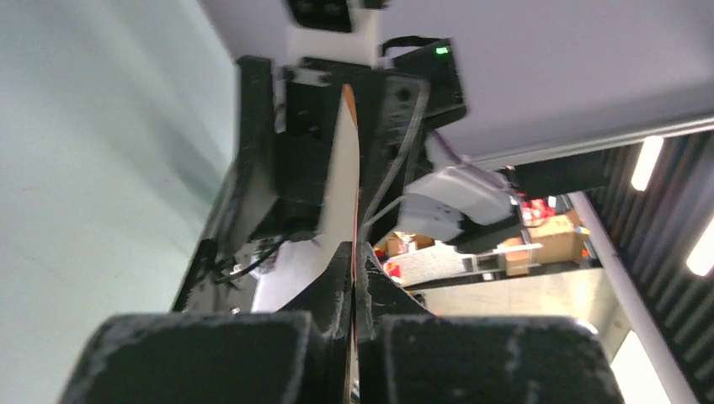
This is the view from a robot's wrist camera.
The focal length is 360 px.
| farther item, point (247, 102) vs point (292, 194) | point (292, 194) |
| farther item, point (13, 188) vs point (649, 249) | point (649, 249) |
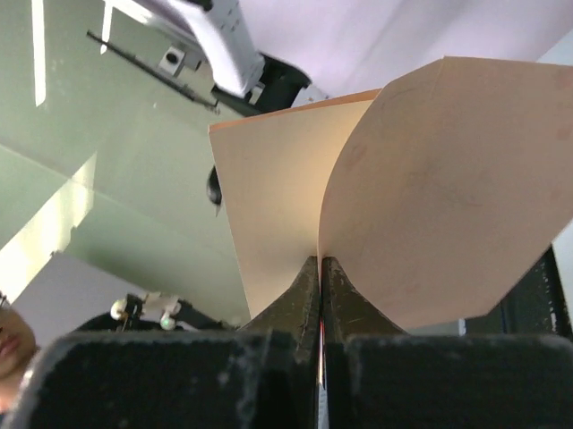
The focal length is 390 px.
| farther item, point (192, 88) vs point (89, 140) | point (89, 140) |
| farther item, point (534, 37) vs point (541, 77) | point (534, 37) |
